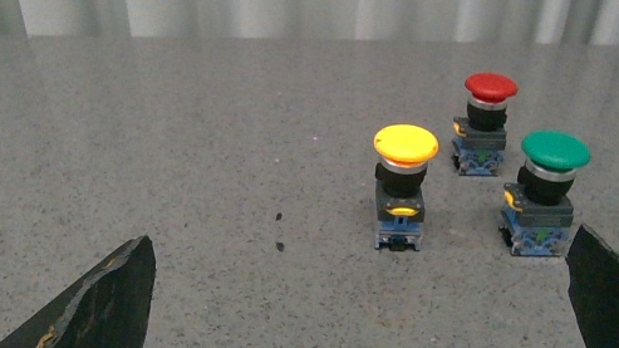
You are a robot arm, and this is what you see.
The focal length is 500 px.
(1) teleop check: sideways distance from claw to the yellow cap @ (412, 145)? Tell me briefly.
Solution: About 5.3 centimetres to the right, I think.
(2) teleop check: sideways distance from claw to the red-capped button @ (490, 88)? Tell me briefly.
Solution: About 12.5 centimetres to the right, I think.
(3) teleop check: sideways distance from claw to the green-capped button @ (556, 151)? Tell me briefly.
Solution: About 13.7 centimetres to the right, I think.
(4) Along the gripper's pointing direction, how far is the fingertip plane from the green-capped button @ (556, 151)? Tell me briefly.
Solution: Still 17.2 centimetres.
(5) How much more forward travel do the fingers need to be level with the yellow cap @ (412, 145)? Answer in a sentence.
Solution: That'd be 17.5 centimetres.
(6) In the direction the gripper is pointing, how far off is the red-capped button @ (490, 88)? Answer in a sentence.
Solution: That'd be 25.8 centimetres.
